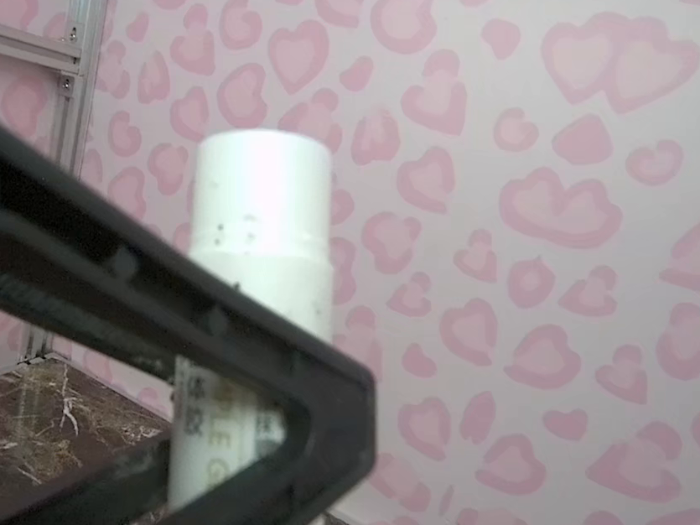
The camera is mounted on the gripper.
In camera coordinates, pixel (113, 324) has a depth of 58 millimeters.
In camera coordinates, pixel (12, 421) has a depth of 577 millimeters.
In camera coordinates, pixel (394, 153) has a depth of 641 millimeters.
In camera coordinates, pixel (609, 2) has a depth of 587 millimeters.
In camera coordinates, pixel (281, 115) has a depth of 670 millimeters.
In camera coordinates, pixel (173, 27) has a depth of 695 millimeters.
